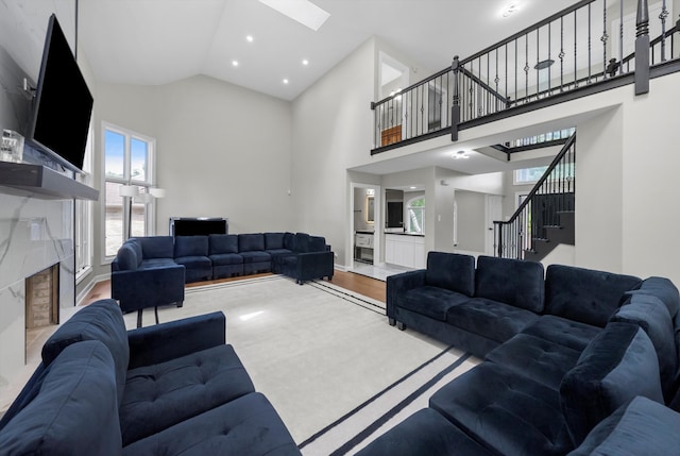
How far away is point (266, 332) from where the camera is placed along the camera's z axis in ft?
9.80

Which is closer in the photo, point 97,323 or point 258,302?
point 97,323

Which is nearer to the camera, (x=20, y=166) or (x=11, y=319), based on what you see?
(x=20, y=166)

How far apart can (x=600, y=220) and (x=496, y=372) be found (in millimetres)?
2819

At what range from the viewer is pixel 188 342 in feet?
5.68

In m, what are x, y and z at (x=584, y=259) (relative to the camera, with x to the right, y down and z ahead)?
(2.97, 0.39, 3.25)

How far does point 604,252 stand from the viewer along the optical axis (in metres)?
3.07

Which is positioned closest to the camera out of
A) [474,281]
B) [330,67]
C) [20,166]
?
[20,166]

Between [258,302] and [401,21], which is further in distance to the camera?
[401,21]

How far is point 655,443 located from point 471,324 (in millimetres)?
1902

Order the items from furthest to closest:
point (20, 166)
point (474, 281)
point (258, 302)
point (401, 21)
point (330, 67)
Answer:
point (330, 67), point (401, 21), point (258, 302), point (474, 281), point (20, 166)

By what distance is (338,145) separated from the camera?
22.1ft

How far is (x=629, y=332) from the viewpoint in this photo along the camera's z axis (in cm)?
108

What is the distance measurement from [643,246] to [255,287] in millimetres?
5128

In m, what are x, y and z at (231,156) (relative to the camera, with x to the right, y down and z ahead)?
(-3.02, -1.97, 7.44)

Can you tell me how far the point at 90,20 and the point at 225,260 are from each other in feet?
13.7

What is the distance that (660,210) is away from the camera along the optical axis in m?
2.64

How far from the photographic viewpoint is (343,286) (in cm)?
498

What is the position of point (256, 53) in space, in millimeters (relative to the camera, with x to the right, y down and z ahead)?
(-1949, -4072, 6270)

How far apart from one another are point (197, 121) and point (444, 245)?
686 cm

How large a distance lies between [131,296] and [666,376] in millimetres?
4734

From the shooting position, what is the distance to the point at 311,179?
7664 mm

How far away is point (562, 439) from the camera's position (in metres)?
1.02
